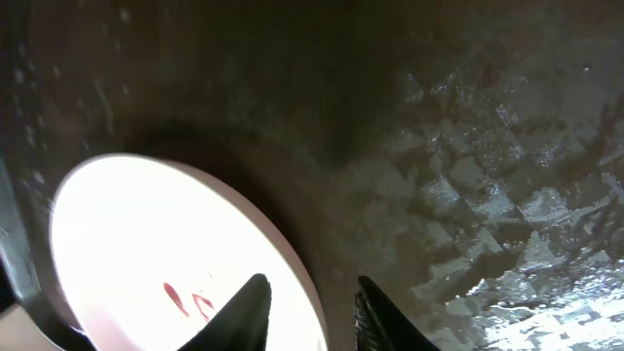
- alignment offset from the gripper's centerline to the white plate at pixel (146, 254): 11cm left, 6cm down
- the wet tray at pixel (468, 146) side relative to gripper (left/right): right
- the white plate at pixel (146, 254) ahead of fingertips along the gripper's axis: 9cm
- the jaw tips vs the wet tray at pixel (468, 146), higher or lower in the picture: lower
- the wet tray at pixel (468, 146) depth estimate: 11cm
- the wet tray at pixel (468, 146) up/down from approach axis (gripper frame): 3cm up
